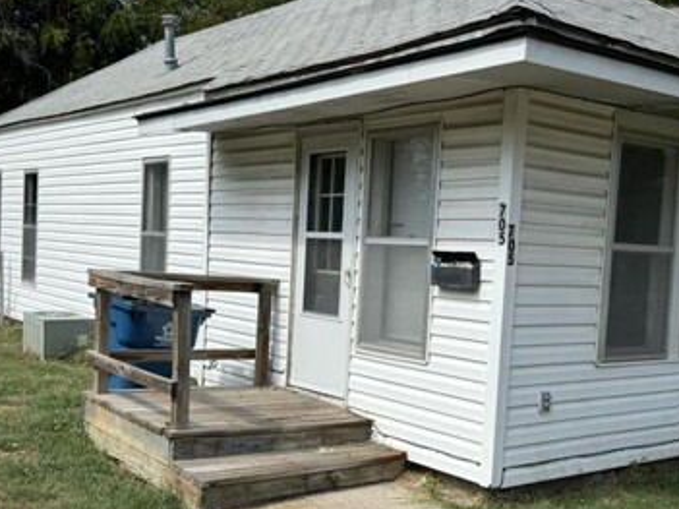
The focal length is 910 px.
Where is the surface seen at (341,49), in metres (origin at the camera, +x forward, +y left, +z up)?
(6.18, -0.02, 1.36)

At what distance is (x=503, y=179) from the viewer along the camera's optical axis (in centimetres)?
517

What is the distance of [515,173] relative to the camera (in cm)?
515

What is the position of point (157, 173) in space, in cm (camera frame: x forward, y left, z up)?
(955, 187, 83)

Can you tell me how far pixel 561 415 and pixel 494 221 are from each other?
1.31 meters

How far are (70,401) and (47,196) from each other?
539 centimetres

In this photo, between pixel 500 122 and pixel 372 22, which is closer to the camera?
pixel 500 122

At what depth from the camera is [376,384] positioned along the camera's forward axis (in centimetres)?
601

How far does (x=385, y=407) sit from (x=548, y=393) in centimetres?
111

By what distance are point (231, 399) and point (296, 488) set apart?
1298 mm

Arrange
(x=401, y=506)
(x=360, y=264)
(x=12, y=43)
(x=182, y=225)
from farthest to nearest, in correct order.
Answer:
(x=12, y=43)
(x=182, y=225)
(x=360, y=264)
(x=401, y=506)

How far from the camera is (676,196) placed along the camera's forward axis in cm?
614

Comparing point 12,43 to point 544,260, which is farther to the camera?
point 12,43

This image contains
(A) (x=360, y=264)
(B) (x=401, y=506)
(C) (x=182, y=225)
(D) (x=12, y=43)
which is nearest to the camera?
(B) (x=401, y=506)

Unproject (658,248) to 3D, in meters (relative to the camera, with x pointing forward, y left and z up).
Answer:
(6.04, -2.16, 0.04)

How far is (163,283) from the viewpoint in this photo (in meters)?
5.56

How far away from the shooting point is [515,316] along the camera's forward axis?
519cm

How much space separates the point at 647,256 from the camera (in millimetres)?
5986

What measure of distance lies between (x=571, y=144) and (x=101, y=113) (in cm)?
691

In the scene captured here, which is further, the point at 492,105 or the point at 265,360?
the point at 265,360

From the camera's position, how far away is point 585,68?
4540 millimetres

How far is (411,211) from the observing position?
19.5 feet

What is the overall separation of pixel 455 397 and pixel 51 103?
971 cm
